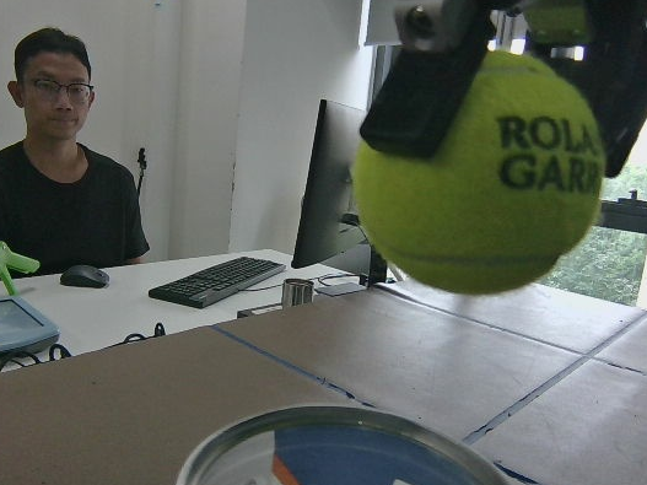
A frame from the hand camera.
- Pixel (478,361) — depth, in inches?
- approximately 31.6 in
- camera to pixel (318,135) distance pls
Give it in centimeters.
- approximately 104.6 cm
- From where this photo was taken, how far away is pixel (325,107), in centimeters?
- approximately 104.0 cm
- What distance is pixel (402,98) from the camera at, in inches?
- approximately 6.1 in
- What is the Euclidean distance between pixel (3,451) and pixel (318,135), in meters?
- approximately 0.733 m
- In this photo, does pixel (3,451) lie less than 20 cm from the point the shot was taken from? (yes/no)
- no
